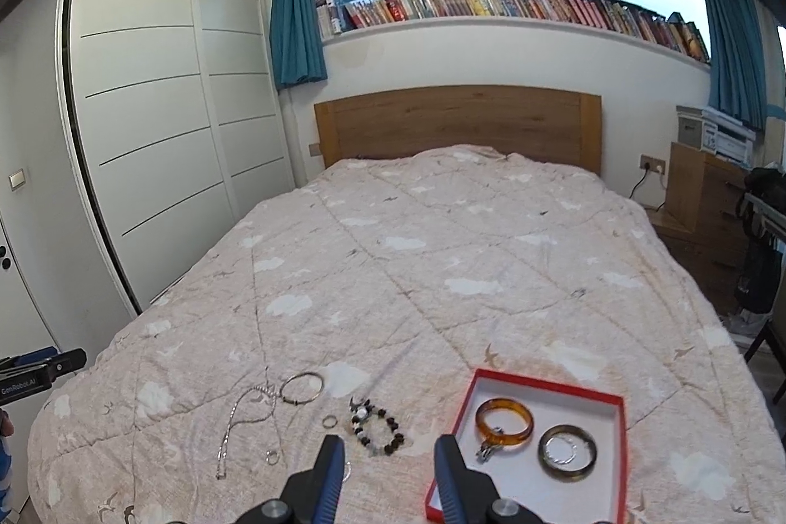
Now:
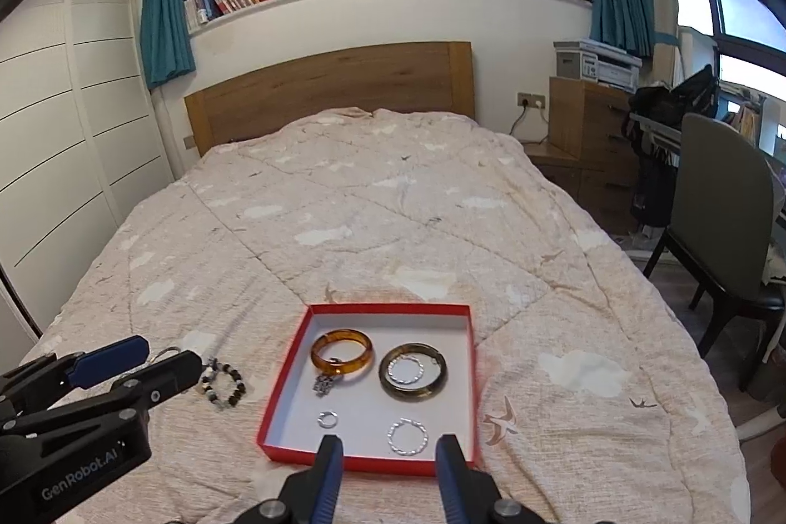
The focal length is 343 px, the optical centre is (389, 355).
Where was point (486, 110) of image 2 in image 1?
[610, 167]
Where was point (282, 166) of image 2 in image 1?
[419, 197]
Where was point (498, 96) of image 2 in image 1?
[622, 155]
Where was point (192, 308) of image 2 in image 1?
[336, 335]
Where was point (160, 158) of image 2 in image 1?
[283, 159]
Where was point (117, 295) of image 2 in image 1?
[241, 296]
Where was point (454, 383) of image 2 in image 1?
[601, 469]
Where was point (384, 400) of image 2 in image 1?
[540, 476]
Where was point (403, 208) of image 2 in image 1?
[549, 272]
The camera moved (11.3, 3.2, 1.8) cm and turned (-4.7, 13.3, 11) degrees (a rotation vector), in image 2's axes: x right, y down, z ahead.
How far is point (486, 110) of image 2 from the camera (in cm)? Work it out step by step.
Same point in image 1: (610, 167)
Lens distortion: too large to triangulate
Depth ~ 143.9 cm
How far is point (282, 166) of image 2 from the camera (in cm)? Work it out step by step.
Same point in image 1: (419, 197)
Lens distortion: too large to triangulate
Depth ~ 103.1 cm
